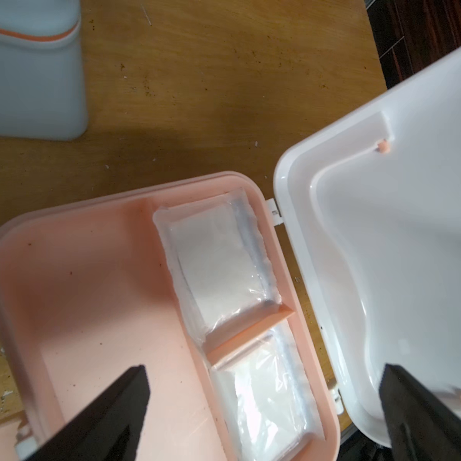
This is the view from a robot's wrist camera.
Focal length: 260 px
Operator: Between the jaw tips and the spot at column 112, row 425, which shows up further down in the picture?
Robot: In the picture, the spot at column 112, row 425 appears further down.
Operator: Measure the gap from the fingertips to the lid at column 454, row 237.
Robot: Distance from the fingertips to the lid at column 454, row 237: 0.13 m.
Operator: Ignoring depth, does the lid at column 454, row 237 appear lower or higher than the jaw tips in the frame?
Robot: In the frame, the lid at column 454, row 237 appears higher than the jaw tips.
